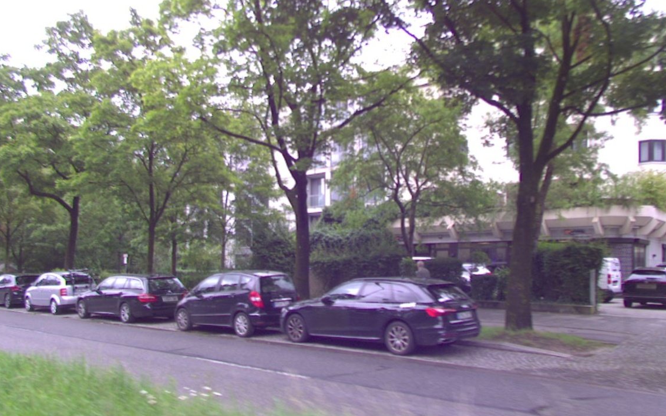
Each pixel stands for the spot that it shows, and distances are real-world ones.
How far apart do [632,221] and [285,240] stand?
55.5 feet

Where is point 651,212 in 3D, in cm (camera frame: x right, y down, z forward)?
(1455, 23, 2674)

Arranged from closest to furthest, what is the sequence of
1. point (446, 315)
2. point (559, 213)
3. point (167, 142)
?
point (446, 315) → point (167, 142) → point (559, 213)

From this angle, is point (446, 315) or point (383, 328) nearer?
point (446, 315)

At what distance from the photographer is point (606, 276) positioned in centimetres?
1878

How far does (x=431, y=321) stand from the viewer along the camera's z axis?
10611 millimetres

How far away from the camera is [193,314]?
1535cm

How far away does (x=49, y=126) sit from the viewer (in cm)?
2727

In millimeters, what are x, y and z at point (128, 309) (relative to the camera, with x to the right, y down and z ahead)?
(-6211, 3018, 17726)

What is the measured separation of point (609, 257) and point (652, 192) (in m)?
11.6

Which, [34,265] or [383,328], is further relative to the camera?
[34,265]

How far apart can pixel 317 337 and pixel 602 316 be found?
9.80 m

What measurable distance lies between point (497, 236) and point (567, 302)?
11509 millimetres

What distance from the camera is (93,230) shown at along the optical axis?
48.7 metres

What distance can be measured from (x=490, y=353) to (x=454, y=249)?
2184 cm

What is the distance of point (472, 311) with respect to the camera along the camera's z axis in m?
11.1

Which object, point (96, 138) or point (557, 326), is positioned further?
point (96, 138)

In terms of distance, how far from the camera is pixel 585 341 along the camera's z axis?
12169 mm

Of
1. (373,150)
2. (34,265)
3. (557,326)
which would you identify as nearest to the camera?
(557,326)

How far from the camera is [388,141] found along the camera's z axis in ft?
87.9

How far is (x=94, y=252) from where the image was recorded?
185 ft

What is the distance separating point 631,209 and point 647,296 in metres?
7.70

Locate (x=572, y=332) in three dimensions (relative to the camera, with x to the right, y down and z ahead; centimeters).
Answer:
(572, 288, 1376)
